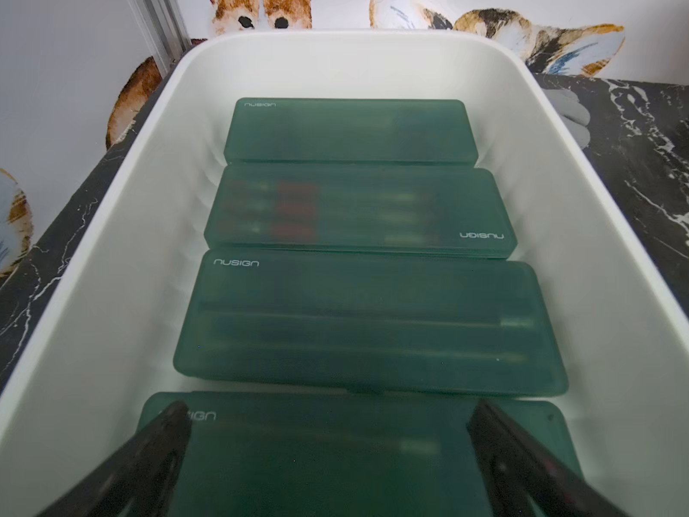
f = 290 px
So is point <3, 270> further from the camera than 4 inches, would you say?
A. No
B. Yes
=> B
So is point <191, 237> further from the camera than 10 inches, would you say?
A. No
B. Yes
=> A
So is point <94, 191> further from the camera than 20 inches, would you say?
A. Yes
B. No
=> B
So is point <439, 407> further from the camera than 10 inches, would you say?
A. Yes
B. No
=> B
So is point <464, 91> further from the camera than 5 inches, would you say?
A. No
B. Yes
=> B
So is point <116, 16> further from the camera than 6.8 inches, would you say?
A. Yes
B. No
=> A
